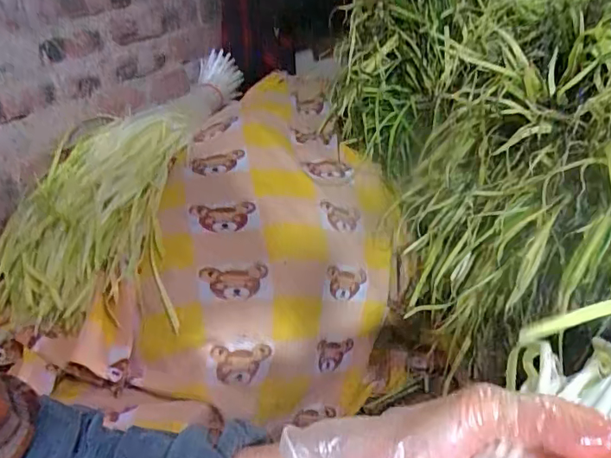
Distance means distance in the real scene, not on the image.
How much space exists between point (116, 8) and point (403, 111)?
542 mm

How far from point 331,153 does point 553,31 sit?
42.2 cm

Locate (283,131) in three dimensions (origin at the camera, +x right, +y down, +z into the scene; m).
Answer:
(-0.041, -0.179, 0.960)

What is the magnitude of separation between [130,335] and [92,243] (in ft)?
0.50

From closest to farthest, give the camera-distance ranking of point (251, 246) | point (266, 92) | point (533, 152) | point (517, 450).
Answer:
1. point (517, 450)
2. point (533, 152)
3. point (251, 246)
4. point (266, 92)

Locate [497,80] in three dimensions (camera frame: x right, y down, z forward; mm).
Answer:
(270, -208, 722)

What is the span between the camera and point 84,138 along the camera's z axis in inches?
37.29

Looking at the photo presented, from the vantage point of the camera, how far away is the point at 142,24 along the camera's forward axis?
3.245 ft

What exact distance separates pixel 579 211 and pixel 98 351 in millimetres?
685

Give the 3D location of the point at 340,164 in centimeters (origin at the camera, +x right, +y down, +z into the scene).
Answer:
(6.7, -12.1, 97.4)

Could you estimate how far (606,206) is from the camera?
2.178 feet

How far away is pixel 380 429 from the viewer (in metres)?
0.23

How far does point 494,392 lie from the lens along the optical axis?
222 millimetres

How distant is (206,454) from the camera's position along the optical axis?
0.27 m

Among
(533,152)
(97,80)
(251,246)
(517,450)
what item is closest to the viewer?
(517,450)

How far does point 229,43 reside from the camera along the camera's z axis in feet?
4.02

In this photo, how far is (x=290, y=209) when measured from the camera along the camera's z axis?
830 millimetres

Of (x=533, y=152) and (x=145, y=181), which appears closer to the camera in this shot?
(x=533, y=152)

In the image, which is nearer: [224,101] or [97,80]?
[97,80]

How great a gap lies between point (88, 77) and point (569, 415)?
949 mm

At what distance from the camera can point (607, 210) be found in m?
0.66

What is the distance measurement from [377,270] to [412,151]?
244 mm

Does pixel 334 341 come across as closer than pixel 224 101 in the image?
Yes
